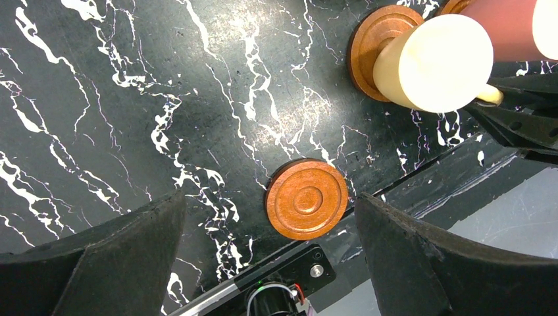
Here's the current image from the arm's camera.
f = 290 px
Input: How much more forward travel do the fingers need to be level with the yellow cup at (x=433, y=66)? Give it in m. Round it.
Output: Around 0.13 m forward.
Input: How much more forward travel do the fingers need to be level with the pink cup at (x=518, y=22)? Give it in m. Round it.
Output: Around 0.19 m forward.
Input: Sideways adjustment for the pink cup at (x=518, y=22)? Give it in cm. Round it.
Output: About 23 cm to the right.
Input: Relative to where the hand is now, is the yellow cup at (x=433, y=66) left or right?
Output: That's right.
